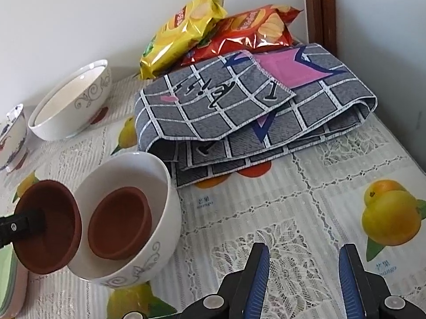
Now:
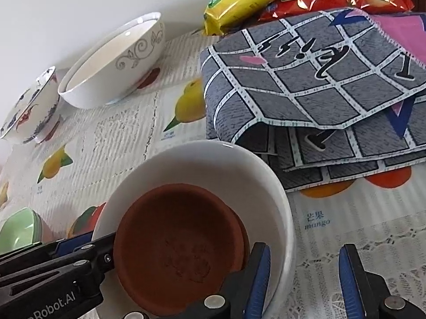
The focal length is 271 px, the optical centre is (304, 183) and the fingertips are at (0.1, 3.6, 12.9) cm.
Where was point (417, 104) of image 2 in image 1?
[277, 117]
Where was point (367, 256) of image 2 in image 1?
[235, 221]
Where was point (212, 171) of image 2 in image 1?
[133, 174]
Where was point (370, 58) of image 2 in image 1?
[249, 88]
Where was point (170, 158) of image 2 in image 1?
[107, 168]
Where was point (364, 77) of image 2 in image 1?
[242, 103]
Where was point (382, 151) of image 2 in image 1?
[246, 152]
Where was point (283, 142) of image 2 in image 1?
[182, 152]
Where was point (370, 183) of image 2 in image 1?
[240, 175]
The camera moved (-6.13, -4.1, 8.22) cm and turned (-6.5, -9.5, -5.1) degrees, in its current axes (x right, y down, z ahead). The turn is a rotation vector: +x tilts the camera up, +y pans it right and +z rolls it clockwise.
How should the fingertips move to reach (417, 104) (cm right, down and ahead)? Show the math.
Same point in image 1: (277, 117)
Lens distortion: too large to triangulate
Depth ≈ 18.8 cm
Right of the camera ≈ 8.6 cm
Down from the camera ≈ -6.0 cm
From the fingertips = (right, down, depth) − fingertips = (8.6, -6.0, 18.8) − (0.1, 3.6, 12.9) = (8.5, -9.6, 5.9) cm
If I closed now, would that point be between the fingertips? no
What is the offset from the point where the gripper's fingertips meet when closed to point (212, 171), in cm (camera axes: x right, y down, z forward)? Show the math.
Same point in image 1: (133, 174)
Lens distortion: too large to triangulate
Depth ≈ 14.9 cm
Right of the camera ≈ -5.3 cm
Down from the camera ≈ -0.7 cm
From the fingertips = (right, down, depth) − fingertips = (-5.3, -0.7, 14.9) − (0.1, 3.6, 12.9) = (-5.4, -4.3, 2.0) cm
If I closed now, would that point be between the fingertips? no
